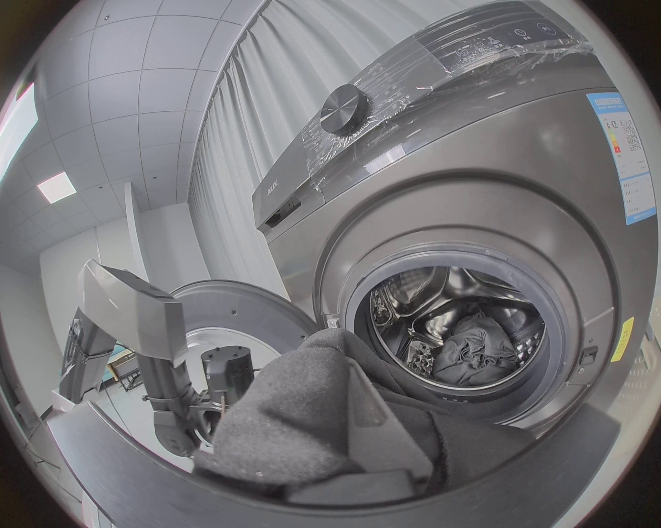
Operator: Looking at this photo, is the spot at (392, 120) or the spot at (272, 241) farther from where the picture was taken?
(a) the spot at (392, 120)
(b) the spot at (272, 241)
Robot: b
Operator: What's the z-distance of the spot at (209, 123) from the camera?
(a) 229 centimetres
(b) 113 centimetres
(c) 79 centimetres
(d) 161 centimetres
Robot: d
Operator: The spot at (453, 185) to the spot at (272, 241), how far?
(a) 7 centimetres
(b) 15 centimetres
(c) 33 centimetres
Robot: c
